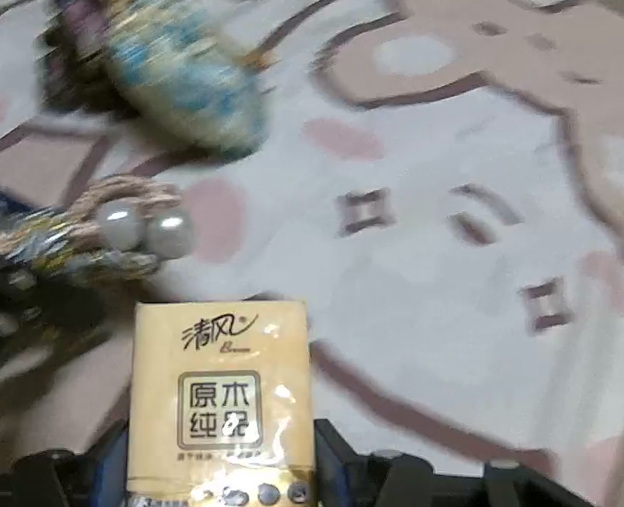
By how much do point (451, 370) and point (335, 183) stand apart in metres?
0.113

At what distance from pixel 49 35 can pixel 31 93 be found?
0.141 ft

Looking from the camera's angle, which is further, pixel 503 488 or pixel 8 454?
pixel 8 454

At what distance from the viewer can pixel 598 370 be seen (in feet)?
0.708

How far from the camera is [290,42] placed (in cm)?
36.2

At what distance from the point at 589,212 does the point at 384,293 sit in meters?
0.142

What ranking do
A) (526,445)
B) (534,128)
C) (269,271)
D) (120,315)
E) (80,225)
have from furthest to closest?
(534,128) → (269,271) → (120,315) → (526,445) → (80,225)

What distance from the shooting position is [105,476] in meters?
0.096

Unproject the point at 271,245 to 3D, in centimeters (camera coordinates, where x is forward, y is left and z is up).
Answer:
(24.7, 1.9, 0.4)

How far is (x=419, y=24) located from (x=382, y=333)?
28.2cm

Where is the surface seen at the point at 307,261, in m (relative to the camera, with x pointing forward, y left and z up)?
(0.243, 0.002, -0.003)

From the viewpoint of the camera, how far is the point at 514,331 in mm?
227

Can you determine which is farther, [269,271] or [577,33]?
[577,33]

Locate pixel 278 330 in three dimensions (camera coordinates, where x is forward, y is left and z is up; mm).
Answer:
(140, 9, -20)

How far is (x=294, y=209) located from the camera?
26.2cm

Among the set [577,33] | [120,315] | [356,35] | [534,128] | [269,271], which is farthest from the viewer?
[577,33]

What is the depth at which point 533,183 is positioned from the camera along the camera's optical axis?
290 millimetres

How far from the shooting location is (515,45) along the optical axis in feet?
1.289

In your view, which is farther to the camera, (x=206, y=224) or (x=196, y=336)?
(x=206, y=224)

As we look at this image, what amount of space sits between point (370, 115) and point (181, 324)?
21.5cm

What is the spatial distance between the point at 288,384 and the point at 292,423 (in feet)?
0.034

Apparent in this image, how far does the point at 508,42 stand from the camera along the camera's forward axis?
394 millimetres

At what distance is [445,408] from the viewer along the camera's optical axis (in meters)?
0.201
